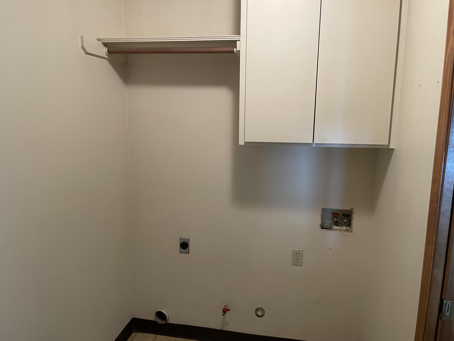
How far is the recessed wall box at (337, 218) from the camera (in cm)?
218.2
